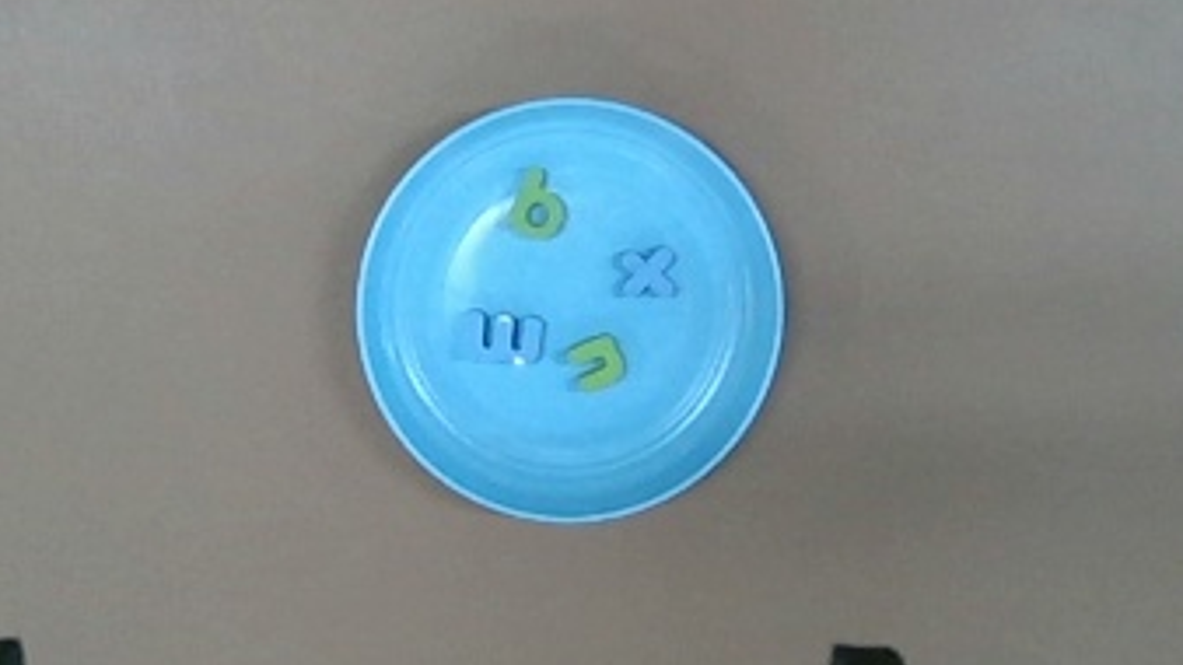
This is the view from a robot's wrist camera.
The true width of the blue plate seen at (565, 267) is 19.9 cm.
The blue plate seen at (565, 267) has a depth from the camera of 65.2 cm.
